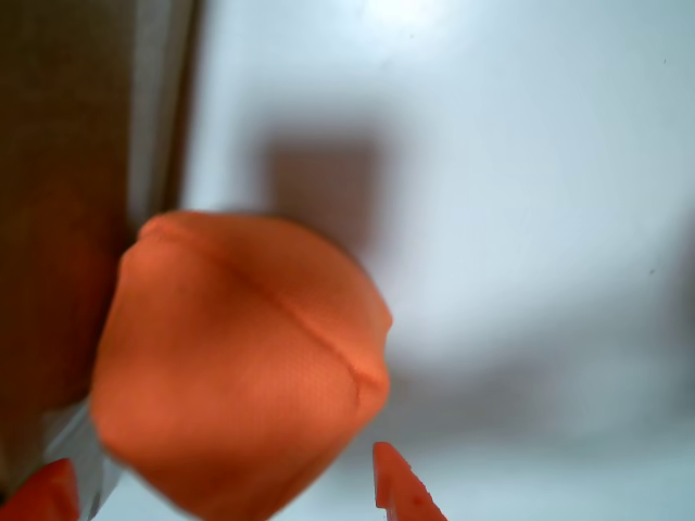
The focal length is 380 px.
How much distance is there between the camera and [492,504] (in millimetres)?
143

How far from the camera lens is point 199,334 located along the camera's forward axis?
6.7 cm

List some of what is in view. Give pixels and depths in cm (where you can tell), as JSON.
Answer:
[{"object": "box", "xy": [66, 140]}, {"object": "bag", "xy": [240, 364], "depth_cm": 6.7}, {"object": "white table", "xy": [521, 217], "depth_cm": 9.5}]

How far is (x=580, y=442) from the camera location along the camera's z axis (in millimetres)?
127

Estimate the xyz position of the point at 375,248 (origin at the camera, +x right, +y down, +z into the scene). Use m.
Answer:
(0.008, -0.005, 0.101)

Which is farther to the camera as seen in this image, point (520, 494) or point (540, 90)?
point (520, 494)

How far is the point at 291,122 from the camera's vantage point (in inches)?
3.50

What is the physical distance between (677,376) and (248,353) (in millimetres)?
129

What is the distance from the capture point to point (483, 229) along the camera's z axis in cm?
9.7

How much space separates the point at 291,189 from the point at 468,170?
44 millimetres

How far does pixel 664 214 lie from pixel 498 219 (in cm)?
4.0

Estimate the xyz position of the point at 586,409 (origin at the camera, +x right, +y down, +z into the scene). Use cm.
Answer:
(7.7, 4.6, 12.1)

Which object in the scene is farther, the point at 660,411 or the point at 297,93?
the point at 660,411

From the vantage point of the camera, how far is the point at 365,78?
85 mm

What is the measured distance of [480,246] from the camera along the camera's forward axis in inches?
3.88

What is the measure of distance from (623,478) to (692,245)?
9.1 centimetres

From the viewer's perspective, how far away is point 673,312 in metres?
0.105
